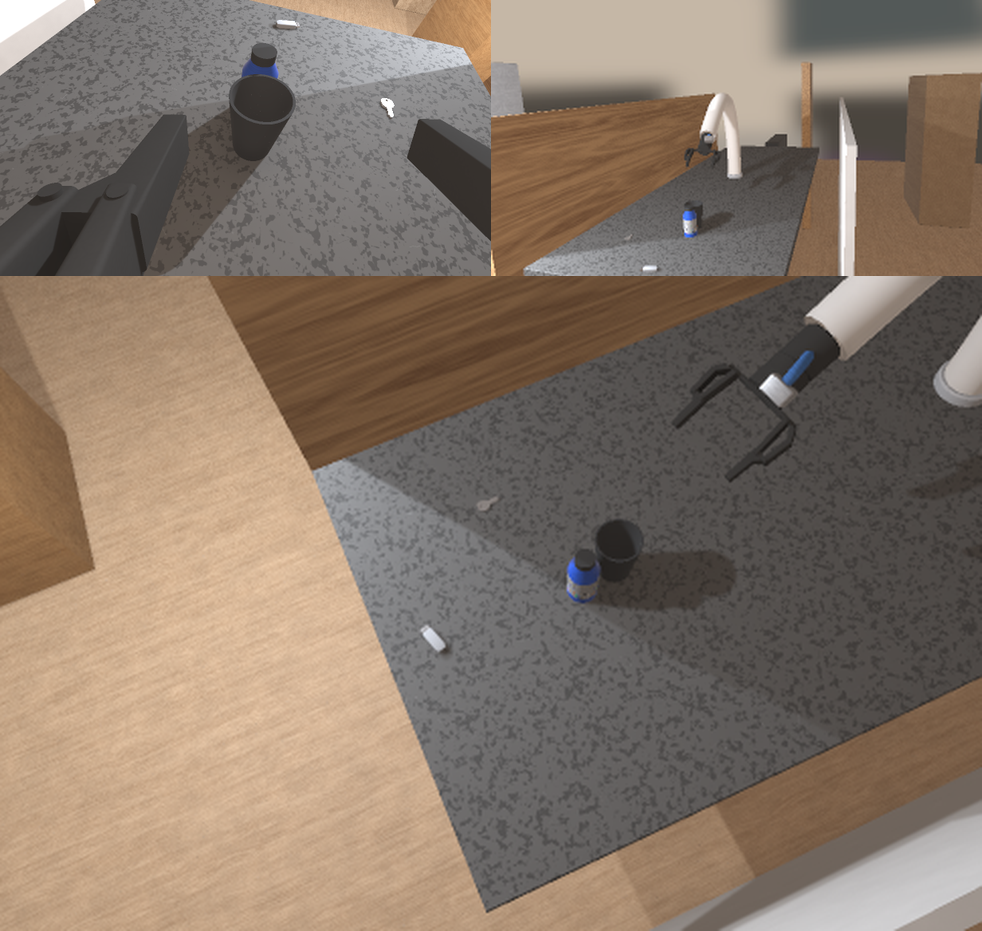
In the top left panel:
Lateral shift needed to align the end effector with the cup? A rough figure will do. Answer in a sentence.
I'd say 7mm left.

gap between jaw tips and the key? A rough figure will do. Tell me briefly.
Close to 364mm.

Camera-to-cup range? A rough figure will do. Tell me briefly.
Roughly 323mm from the viewpoint.

